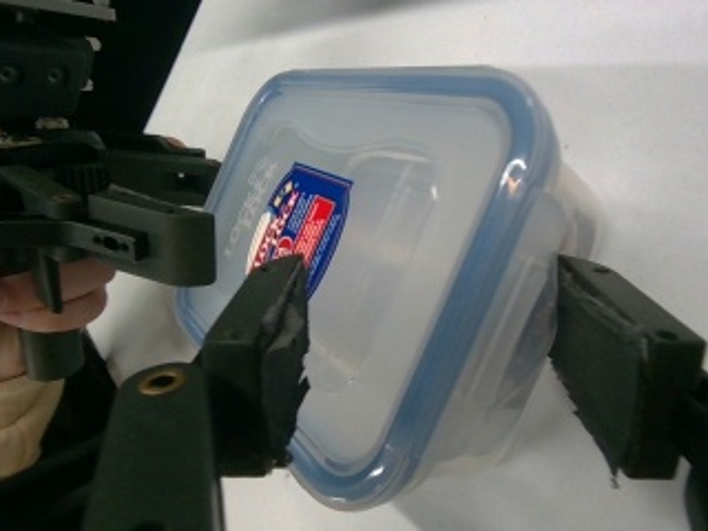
[request] If I'm looking through this camera, how far away is the surface at x=656, y=417? [cm]
[reply] 6.3 centimetres.
[request] Out of the surface at x=589, y=328 and the surface at x=251, y=136, which one is the farther away?
[reply] The surface at x=251, y=136.
[request] Depth of the surface at x=25, y=405 from the viewer? [cm]
[reply] 24.7 centimetres.
[request] What is the distance between the surface at x=656, y=417 and the surface at x=25, y=405, measured point to point? [cm]
[reply] 27.8 centimetres.
[request] For this image, is the surface at x=324, y=193 less than 20 centimetres away from the camera?
[reply] Yes.
[request] How far off is the surface at x=220, y=279 from whoever took this picture? [cm]
[reply] 15.0 centimetres.
